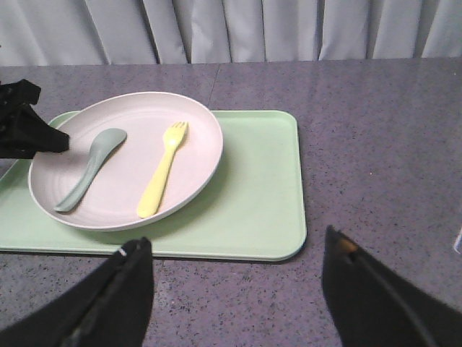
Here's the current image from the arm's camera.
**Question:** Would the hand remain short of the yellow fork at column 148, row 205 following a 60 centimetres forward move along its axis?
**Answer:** no

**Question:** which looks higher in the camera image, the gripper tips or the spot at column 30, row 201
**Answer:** the spot at column 30, row 201

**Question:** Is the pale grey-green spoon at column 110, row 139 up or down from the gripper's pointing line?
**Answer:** down

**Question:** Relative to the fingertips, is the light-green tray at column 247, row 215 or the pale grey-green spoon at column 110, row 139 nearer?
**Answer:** the light-green tray

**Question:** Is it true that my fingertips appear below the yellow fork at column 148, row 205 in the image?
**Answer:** yes

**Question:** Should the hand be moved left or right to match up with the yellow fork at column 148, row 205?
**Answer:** left

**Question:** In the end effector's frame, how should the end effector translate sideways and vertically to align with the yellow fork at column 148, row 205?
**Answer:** 9.7 centimetres left, 11.5 centimetres down

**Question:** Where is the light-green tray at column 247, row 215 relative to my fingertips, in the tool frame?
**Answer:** 1.6 centimetres right, 11.8 centimetres down, 25.0 centimetres forward

